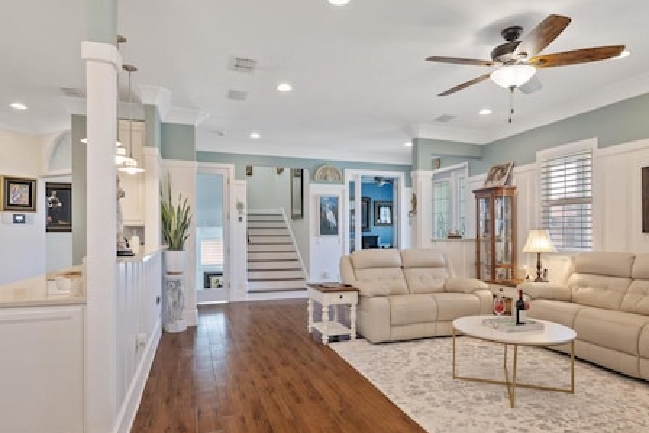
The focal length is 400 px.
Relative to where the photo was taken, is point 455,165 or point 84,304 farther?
point 455,165

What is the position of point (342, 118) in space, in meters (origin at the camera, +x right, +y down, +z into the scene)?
(0.28, -1.43, 5.88)

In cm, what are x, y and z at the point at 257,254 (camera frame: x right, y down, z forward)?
(-150, 86, 891)

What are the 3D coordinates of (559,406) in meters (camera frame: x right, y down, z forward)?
(1.67, 1.35, 2.69)

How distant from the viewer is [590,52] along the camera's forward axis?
2.82 m

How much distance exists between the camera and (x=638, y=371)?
309 cm

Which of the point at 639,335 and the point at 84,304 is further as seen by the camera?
the point at 639,335

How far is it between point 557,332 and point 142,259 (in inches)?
130

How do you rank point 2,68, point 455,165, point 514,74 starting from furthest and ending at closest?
point 455,165 > point 2,68 > point 514,74

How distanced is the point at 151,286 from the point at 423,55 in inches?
139

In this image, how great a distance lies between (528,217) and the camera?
18.7 ft

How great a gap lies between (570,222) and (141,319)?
201 inches

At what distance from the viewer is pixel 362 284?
186 inches

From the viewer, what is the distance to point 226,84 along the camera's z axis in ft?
14.9

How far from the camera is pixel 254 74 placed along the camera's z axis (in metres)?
4.28

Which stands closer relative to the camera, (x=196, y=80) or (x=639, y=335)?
(x=639, y=335)

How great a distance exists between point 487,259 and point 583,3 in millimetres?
3712

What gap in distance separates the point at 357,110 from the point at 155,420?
4.33 m

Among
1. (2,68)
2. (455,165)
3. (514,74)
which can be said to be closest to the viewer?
(514,74)

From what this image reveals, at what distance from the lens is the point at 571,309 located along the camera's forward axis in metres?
3.81

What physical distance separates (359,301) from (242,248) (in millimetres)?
3404

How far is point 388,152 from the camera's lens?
8426 mm

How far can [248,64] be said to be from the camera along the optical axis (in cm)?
402
